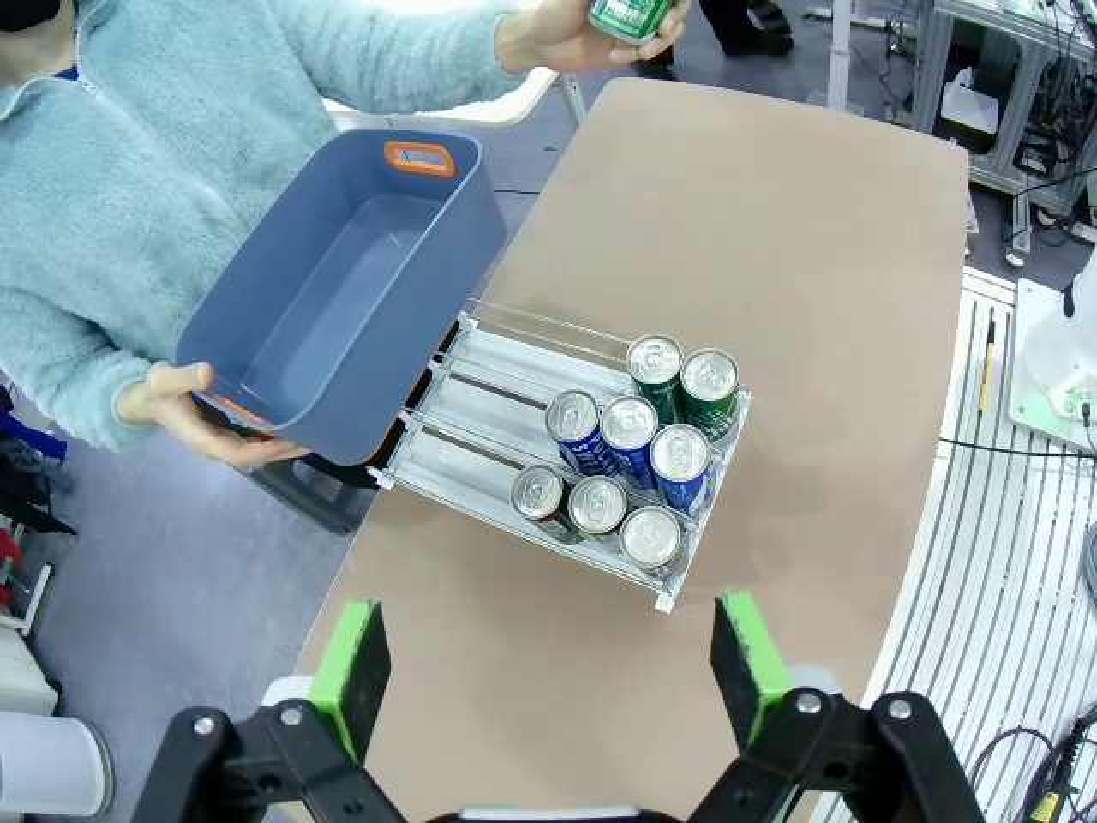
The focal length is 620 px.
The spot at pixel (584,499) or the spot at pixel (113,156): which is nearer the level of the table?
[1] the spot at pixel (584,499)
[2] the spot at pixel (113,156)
[1]
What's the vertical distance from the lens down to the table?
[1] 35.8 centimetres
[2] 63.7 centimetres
[2]
